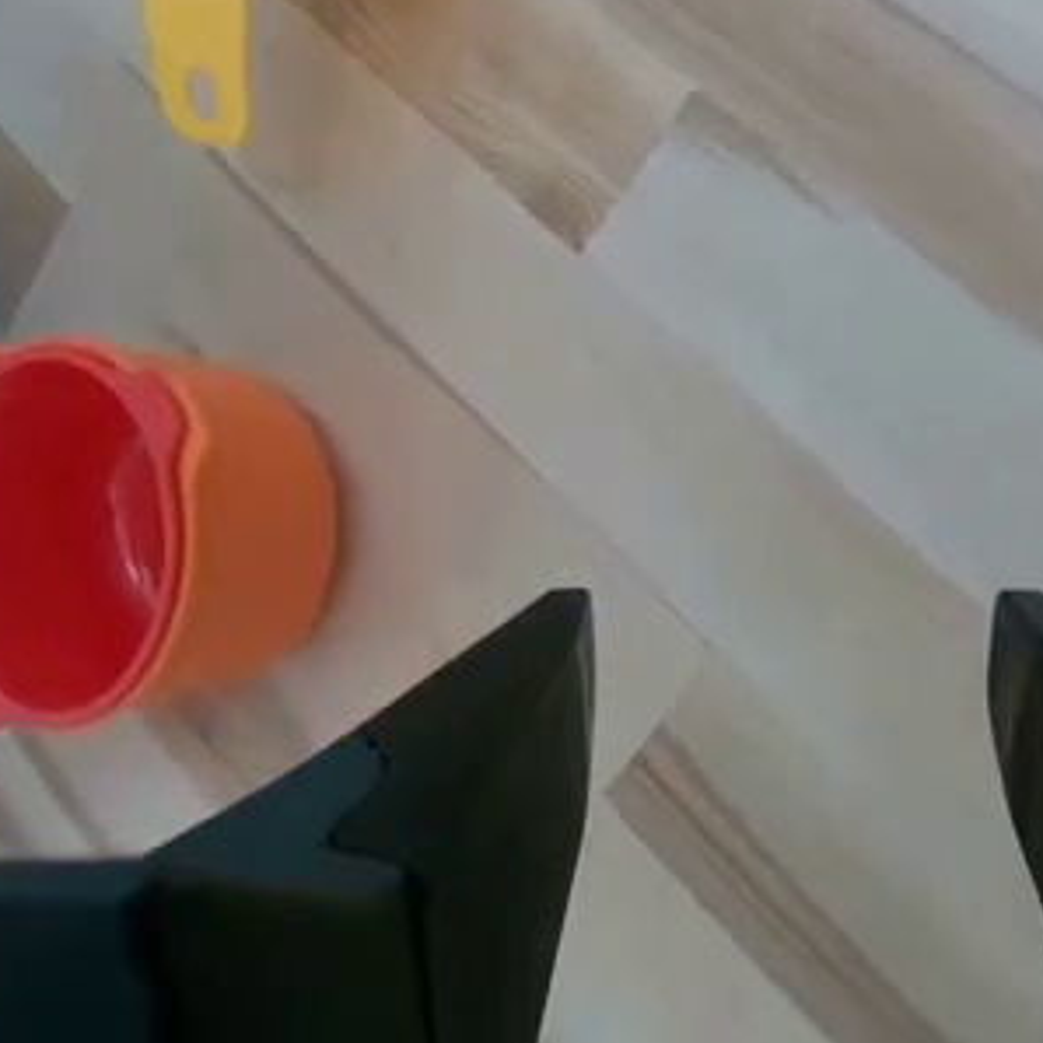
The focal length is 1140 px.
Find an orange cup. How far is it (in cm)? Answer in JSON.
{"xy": [120, 561], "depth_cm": 29.2}
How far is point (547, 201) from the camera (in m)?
0.26
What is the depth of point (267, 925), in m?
0.04
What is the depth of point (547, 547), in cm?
25.5
